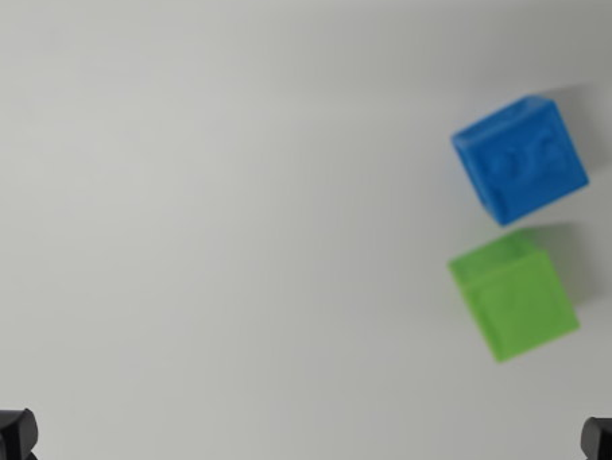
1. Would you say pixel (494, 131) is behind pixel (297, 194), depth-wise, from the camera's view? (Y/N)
N
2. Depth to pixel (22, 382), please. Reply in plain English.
Roughly 48.9 centimeters.
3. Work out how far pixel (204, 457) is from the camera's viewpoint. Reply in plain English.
49.4 centimeters from the camera.
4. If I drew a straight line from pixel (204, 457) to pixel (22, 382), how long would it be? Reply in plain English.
About 14.0 centimeters apart.
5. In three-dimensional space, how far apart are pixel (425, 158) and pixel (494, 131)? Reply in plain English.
~6.0 centimeters
